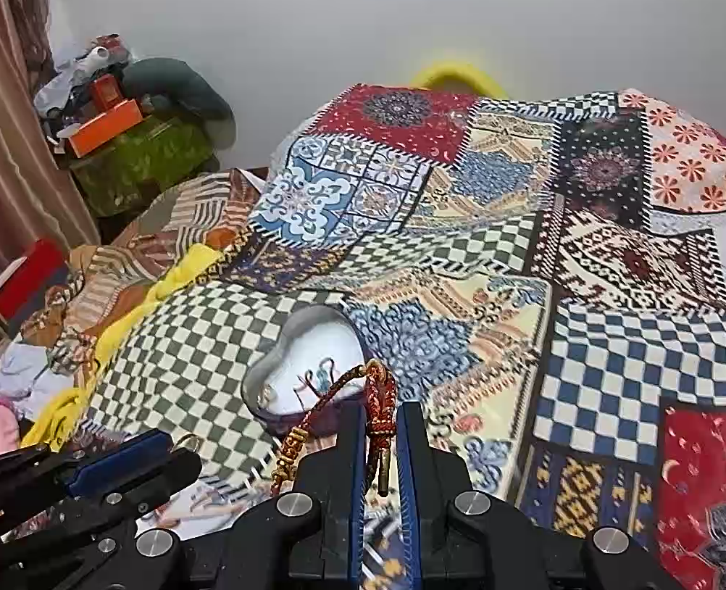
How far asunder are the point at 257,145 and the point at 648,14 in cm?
149.7

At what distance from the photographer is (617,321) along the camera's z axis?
0.299 meters

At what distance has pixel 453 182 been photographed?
23.49 inches

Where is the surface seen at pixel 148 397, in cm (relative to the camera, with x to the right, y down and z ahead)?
(-18.8, 8.8, 35.3)

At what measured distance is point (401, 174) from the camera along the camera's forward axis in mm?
602

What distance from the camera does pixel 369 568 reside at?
0.630 ft

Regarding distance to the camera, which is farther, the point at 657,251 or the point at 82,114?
the point at 82,114

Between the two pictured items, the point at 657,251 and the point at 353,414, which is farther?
the point at 657,251

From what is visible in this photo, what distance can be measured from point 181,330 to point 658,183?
1.926 feet

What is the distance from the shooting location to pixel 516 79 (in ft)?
3.974

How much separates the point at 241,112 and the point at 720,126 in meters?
1.733

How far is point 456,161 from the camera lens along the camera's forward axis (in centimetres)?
62.0

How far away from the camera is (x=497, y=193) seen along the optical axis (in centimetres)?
57.4

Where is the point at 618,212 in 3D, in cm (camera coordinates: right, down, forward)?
(31.7, -10.5, 48.7)

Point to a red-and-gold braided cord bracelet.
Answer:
(383, 401)

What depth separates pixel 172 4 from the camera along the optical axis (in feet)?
4.475

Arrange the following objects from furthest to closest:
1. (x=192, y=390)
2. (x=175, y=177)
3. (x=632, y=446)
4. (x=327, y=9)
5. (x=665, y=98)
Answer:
1. (x=175, y=177)
2. (x=327, y=9)
3. (x=665, y=98)
4. (x=192, y=390)
5. (x=632, y=446)

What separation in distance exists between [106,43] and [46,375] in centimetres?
143.2
